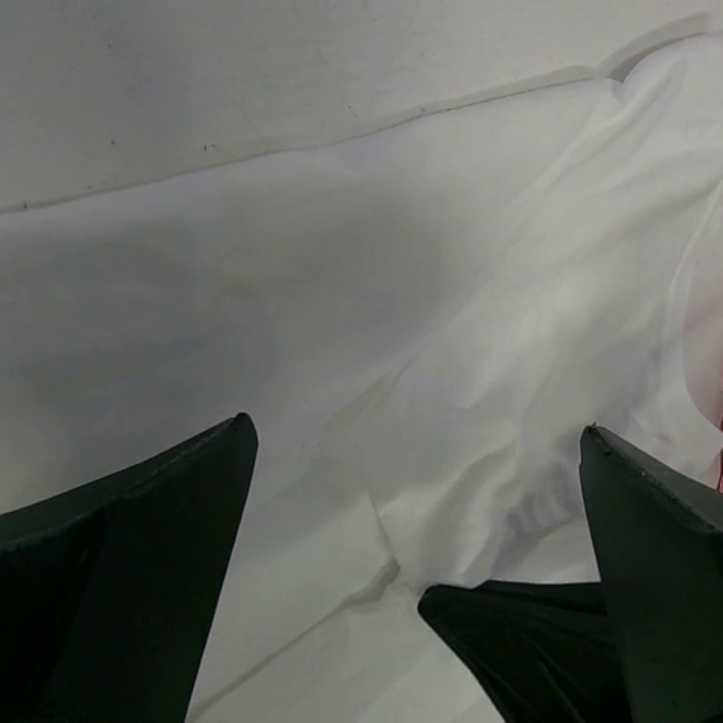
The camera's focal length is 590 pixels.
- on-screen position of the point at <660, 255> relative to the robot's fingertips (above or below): above
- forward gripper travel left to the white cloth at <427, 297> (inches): 3
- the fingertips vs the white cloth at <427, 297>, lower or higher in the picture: lower
